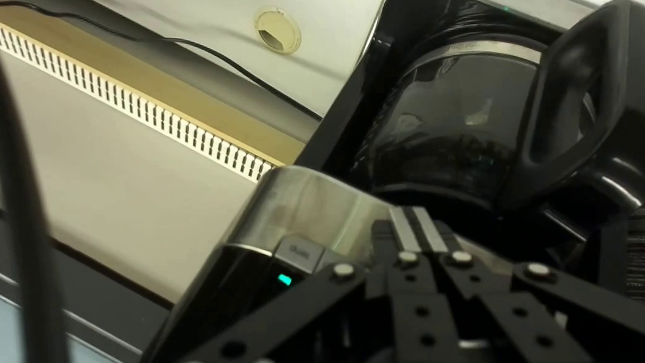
Prompt: Which is nearest the camera out of the spot at pixel 514,112 and the grey button near 300,251?
Response: The grey button near 300,251

Prompt: Is the dark carafe near 453,117 nearer to the camera than the spot at pixel 633,160, or the other way round?
Response: The spot at pixel 633,160

Prompt: Measure the straight-line distance from the grey button near 300,251 to the dark carafe near 453,117.
Response: 16 centimetres

